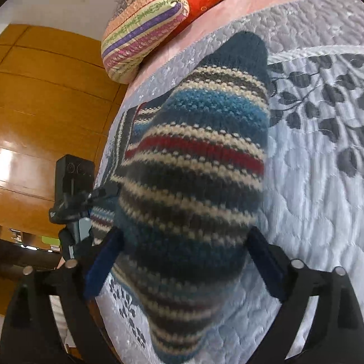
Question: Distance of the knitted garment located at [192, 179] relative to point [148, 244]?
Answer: 4.8 cm

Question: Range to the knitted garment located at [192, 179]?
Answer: 9.6 cm

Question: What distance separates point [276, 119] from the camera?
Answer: 13.4 cm

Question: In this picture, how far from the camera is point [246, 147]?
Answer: 9.8 cm

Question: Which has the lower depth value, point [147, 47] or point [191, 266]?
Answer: point [191, 266]

